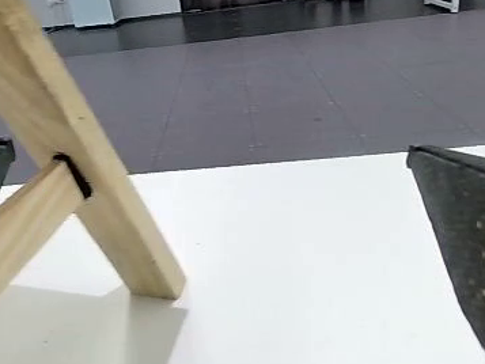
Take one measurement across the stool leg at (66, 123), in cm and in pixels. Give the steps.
Actual span ≈ 4.0 cm
Opposite edges: (27, 151), (89, 107)
Span in the image = sqrt((89 - 27)^2 + (151 - 107)^2) = 76 px
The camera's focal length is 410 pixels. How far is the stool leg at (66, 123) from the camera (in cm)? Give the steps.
Depth = focal length * actual span / span in the image = 410 * 4.0 / 76 = 21.6 cm
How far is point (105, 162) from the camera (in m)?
0.216
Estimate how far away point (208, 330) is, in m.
0.235
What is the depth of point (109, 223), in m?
0.235
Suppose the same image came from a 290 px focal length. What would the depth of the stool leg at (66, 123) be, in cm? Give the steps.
Depth = focal length * actual span / span in the image = 290 * 4.0 / 76 = 15.3 cm
